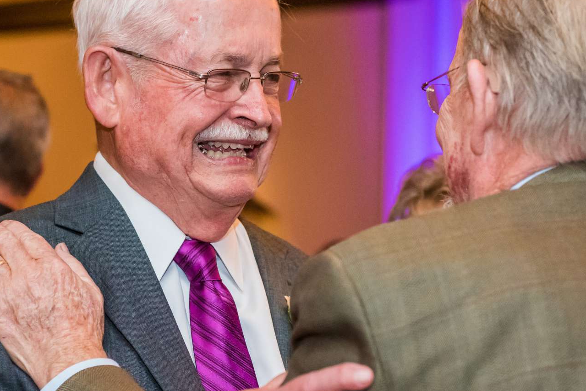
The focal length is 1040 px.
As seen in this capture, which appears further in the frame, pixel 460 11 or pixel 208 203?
pixel 460 11

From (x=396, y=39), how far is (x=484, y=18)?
4.20 m

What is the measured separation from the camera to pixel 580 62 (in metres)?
1.31

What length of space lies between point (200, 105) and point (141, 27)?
179 mm

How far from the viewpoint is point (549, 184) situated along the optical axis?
131cm

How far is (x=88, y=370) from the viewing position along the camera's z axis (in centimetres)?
151

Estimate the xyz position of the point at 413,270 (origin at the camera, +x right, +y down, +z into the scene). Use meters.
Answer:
(0.14, 0.09, 1.21)

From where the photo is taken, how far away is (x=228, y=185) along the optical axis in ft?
6.10

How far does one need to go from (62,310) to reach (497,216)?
70 centimetres

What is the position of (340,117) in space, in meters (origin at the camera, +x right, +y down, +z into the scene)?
(0.26, -0.43, 5.77)

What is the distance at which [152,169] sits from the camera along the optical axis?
1878mm

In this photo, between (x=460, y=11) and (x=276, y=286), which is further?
(x=460, y=11)

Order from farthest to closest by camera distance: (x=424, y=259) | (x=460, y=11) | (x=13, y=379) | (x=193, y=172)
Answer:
(x=460, y=11) → (x=193, y=172) → (x=13, y=379) → (x=424, y=259)

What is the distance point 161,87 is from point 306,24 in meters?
4.02

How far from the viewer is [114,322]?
1.69 metres

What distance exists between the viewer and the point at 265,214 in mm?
4588

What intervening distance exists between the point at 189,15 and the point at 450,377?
0.93 metres

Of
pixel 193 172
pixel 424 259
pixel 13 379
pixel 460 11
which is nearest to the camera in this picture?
pixel 424 259

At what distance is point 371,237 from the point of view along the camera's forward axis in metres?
1.24

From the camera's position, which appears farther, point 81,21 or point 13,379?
point 81,21

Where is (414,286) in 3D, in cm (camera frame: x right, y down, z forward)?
(14, 11, 120)

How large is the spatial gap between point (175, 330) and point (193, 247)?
23cm

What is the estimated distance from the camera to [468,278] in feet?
3.98
